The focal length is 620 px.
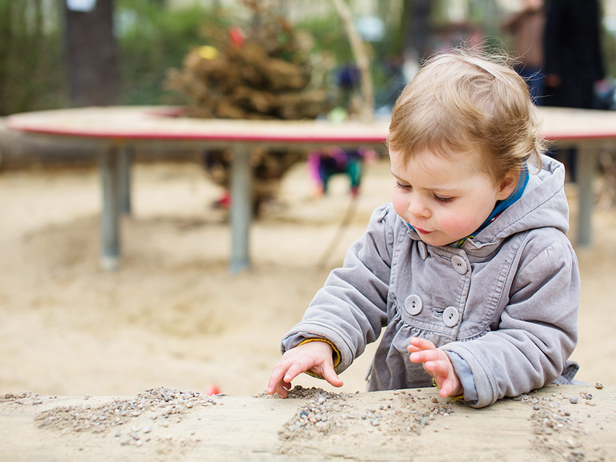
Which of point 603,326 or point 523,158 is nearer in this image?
point 523,158

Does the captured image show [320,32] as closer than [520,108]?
No

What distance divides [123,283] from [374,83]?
8515 millimetres

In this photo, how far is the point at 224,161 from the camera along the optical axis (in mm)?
4805

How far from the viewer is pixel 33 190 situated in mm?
6123

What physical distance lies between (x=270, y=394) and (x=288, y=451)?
19 centimetres

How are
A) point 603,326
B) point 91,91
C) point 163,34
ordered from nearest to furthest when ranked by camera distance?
point 603,326
point 91,91
point 163,34

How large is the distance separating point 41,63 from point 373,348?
8477 millimetres

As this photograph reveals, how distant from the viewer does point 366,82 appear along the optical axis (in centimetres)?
393

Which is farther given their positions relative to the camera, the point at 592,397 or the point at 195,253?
the point at 195,253

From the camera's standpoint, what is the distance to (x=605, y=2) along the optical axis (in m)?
12.2

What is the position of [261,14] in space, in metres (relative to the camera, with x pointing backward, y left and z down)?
(-4.68, 0.35, -1.64)

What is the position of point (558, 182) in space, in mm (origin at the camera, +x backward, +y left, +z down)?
(-1198, -491, -95)

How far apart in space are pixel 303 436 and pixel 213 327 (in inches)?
78.3

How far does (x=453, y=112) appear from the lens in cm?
104

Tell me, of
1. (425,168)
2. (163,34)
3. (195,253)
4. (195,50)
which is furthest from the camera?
(163,34)

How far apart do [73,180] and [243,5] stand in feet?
10.6

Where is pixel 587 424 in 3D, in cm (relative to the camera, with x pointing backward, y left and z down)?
(-102, -47, 32)

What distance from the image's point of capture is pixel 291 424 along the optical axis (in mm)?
1038

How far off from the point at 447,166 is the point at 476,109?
0.11 meters

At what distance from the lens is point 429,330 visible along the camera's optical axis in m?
1.22

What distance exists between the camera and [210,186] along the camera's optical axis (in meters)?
6.74

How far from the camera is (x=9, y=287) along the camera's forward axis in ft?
11.2
